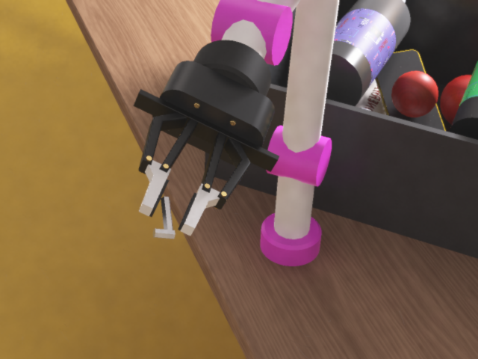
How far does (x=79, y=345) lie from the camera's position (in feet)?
6.462

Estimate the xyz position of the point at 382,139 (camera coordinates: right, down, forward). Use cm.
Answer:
(17.9, -5.0, 117.4)

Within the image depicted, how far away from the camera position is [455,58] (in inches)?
59.36

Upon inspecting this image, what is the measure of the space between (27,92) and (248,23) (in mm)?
1930

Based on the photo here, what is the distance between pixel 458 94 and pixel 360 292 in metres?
0.394

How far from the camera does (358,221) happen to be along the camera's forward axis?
126.4 cm

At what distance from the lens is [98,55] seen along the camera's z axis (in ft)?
5.199

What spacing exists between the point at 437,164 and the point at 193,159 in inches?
14.46

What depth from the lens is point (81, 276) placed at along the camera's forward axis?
83.98 inches

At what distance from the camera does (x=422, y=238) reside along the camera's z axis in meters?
1.236

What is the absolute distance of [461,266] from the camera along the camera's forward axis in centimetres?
120.3

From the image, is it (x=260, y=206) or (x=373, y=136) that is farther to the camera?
(x=260, y=206)

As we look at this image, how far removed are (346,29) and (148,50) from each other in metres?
0.445

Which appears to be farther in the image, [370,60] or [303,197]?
[370,60]

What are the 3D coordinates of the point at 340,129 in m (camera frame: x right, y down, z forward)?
(0.128, -0.063, 1.193)

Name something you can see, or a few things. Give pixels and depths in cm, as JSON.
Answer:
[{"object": "hex key", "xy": [166, 221], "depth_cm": 73.6}]

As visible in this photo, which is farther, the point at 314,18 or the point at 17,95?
the point at 17,95

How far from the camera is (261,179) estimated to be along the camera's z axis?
1295 mm
